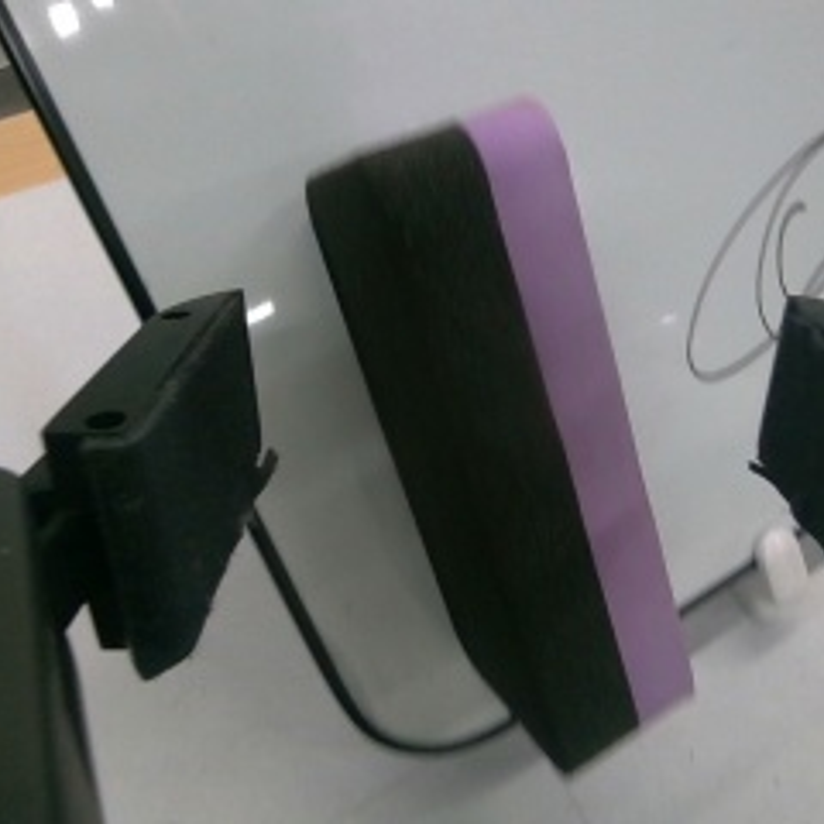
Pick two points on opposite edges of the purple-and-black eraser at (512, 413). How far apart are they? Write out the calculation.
Physical span ~ 10.5 cm
Opposite edges: (420, 136), (620, 736)
Span in pixels = sqrt((620 - 420)**2 + (736 - 136)**2) = 632 px
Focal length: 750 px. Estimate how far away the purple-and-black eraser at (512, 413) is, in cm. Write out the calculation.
Distance = focal length * physical span / span in pixels = 750 * 10.5 / 632 = 12.5 cm
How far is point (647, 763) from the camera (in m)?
0.20
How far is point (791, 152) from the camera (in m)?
0.18
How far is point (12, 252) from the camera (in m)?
0.31
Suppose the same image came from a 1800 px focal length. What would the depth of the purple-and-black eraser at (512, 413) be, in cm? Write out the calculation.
Distance = focal length * physical span / span in pixels = 1800 * 10.5 / 632 = 29.9 cm
